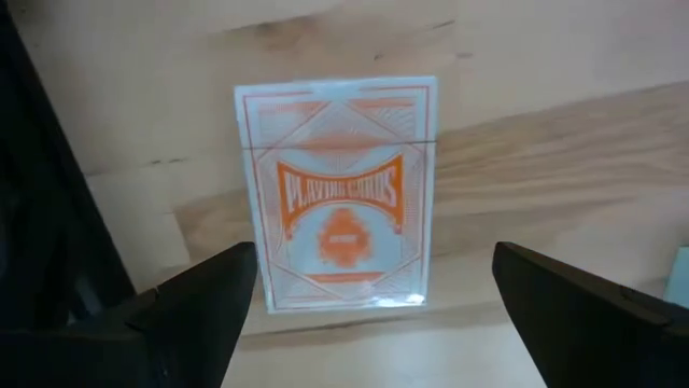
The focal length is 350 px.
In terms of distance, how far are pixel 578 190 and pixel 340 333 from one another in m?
0.12

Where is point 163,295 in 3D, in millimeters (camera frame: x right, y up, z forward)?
(-36, -19, 69)

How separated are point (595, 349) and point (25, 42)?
19.0cm

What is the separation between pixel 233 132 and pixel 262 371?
0.12 metres

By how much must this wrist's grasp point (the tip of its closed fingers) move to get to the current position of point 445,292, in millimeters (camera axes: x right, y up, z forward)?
(36, -26, 54)

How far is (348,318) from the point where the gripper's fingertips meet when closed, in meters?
0.07

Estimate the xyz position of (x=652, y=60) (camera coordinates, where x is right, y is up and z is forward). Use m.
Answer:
(0.113, 0.051, 0.128)

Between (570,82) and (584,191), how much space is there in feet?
0.15

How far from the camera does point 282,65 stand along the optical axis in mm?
126

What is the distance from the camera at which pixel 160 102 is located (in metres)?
0.13

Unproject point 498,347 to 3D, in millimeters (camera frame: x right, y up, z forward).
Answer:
(77, -76, 176)

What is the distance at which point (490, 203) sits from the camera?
0.15m

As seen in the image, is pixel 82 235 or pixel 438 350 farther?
pixel 438 350

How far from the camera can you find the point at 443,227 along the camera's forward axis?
0.496ft

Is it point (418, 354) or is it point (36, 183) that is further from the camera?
point (418, 354)

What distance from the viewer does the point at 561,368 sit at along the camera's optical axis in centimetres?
7.8

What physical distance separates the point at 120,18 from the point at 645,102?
196 millimetres

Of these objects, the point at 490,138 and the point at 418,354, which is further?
the point at 418,354

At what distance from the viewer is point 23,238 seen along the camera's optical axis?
0.381 ft

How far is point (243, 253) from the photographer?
0.312 ft

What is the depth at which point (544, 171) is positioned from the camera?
0.468 feet

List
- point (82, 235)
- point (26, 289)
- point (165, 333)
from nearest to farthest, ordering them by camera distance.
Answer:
point (165, 333) < point (26, 289) < point (82, 235)

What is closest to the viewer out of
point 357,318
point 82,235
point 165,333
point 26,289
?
point 165,333

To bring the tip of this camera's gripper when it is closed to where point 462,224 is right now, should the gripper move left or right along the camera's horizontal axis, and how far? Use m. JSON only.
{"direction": "right", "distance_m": 0.040}

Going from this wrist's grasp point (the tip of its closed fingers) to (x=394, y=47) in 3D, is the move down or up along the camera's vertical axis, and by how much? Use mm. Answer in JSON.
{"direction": "up", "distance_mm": 73}

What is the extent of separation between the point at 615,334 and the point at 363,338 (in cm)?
12.4

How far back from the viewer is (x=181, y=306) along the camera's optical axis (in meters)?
0.07
